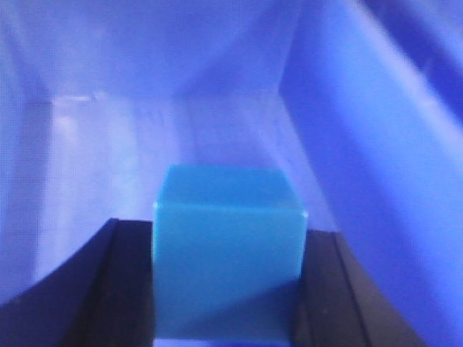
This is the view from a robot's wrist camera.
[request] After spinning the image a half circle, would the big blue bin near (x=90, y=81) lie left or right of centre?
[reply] Right
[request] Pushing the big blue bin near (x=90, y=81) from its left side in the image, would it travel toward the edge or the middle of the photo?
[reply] The middle
